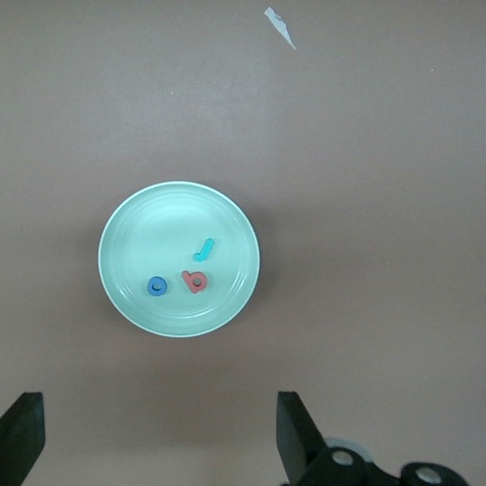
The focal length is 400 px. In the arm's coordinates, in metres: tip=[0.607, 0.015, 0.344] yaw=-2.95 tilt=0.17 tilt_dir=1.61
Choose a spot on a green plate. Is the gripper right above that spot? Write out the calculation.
Green plate: at (179, 246)
Spot straight below the gripper: (185, 229)
Error right in the image ≈ -0.007 m
Error up in the image ≈ -0.021 m
Image right, in the arm's axes = (cos(yaw), sin(yaw)) = (cos(-2.95), sin(-2.95)) = (-0.982, -0.190)
Image up, in the arm's axes = (-sin(yaw), cos(yaw)) = (0.190, -0.982)
Move = error right × image right + error up × image up = -0.007 × (-0.982, -0.190) + (-0.021) × (0.190, -0.982) = (0.003, 0.022) m
Goal = tip + move = (0.607, 0.015) + (0.003, 0.022) = (0.610, 0.037) m
Length of the move = √(0.003² + 0.022²) = 0.022 m
Lined up (within 0.02 m)? 0.022 ≥ 0.02, so no
